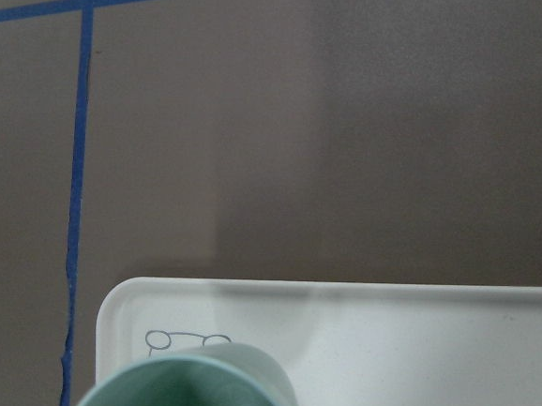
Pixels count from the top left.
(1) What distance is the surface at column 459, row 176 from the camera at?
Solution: Approx. 24.0 centimeters
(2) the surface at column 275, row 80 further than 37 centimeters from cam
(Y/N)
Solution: N
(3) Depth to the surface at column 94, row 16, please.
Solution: Approx. 31.3 centimeters
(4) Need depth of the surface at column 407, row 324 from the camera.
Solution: Approx. 24.0 centimeters
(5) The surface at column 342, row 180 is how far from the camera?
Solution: Approx. 25.8 centimeters
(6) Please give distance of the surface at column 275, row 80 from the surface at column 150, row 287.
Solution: Approx. 15.6 centimeters
